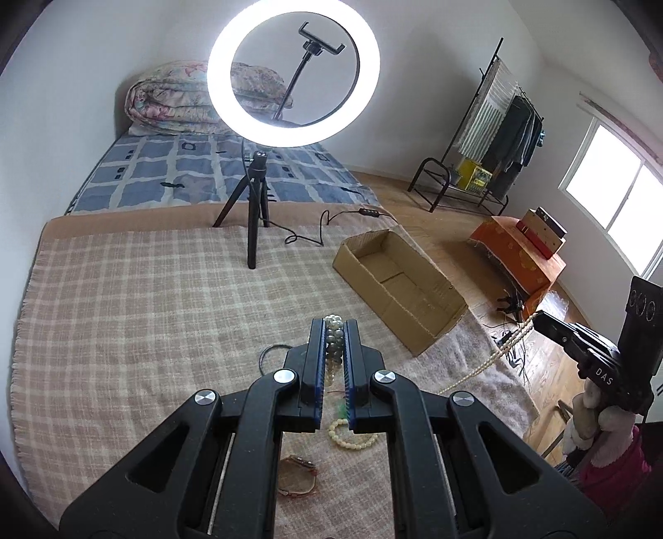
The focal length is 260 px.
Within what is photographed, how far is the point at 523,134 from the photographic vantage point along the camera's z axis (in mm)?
1605

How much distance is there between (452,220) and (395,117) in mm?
990

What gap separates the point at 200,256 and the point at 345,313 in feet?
0.921

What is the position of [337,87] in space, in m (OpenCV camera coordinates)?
(0.031, -1.173, 1.438)

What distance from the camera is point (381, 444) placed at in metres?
0.283

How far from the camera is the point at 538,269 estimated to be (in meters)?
1.283

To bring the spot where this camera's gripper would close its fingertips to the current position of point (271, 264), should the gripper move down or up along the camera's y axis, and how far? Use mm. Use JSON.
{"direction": "up", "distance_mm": 30}

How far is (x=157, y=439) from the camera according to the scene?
4.5 cm

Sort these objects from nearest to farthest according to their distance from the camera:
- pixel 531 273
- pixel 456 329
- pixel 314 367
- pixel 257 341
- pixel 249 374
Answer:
pixel 314 367 < pixel 249 374 < pixel 257 341 < pixel 456 329 < pixel 531 273

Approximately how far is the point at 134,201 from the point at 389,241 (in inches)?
25.15

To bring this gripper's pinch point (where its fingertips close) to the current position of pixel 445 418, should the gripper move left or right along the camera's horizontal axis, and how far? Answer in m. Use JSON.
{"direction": "right", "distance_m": 0.035}

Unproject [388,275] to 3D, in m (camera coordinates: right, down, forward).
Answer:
(0.123, 0.031, 0.554)

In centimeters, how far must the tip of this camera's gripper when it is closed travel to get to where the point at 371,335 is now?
31.4

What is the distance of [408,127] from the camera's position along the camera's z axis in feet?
6.221

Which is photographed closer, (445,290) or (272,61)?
(445,290)

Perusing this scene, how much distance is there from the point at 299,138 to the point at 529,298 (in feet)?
5.764

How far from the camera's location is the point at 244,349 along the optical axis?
0.329m

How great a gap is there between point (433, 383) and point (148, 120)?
123.7 centimetres

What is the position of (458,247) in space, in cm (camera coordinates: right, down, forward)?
(88.9, -10.2, 165.1)

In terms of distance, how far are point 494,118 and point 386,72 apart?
102.7 cm

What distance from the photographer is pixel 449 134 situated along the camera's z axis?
210.6cm

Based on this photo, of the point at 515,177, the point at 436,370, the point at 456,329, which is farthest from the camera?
the point at 515,177

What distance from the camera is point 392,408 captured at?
0.069 m

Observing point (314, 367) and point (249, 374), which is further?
point (249, 374)

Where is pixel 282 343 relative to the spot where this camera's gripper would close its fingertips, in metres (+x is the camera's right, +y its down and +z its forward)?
(-0.073, 0.086, 0.227)

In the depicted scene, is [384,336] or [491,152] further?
[491,152]

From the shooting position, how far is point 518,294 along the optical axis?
1.215 m
